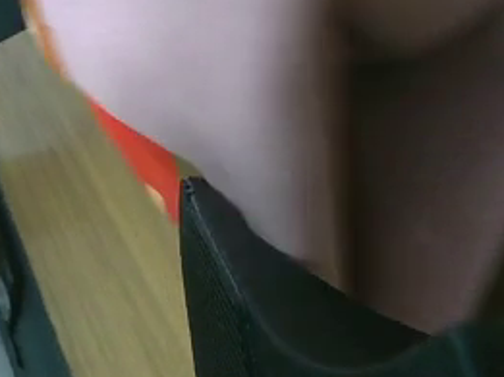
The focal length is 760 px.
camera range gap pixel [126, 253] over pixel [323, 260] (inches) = 6.2
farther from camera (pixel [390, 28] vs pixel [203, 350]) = pixel [390, 28]
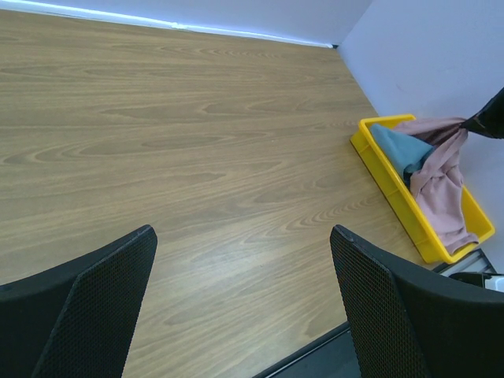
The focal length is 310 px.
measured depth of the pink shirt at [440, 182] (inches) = 27.3
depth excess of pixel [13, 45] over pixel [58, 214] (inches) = 3.6
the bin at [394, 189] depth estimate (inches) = 27.5
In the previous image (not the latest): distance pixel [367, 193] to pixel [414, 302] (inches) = 0.9
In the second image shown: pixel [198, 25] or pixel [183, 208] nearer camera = pixel [183, 208]
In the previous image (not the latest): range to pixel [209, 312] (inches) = 4.2
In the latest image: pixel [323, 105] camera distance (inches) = 31.7
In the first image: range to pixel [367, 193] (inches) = 6.4
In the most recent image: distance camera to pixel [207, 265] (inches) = 18.5
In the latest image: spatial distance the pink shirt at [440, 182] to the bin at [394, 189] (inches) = 4.2
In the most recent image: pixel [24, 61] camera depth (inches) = 19.7
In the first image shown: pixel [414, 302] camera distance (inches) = 6.2
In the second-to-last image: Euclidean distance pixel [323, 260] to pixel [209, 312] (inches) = 1.6
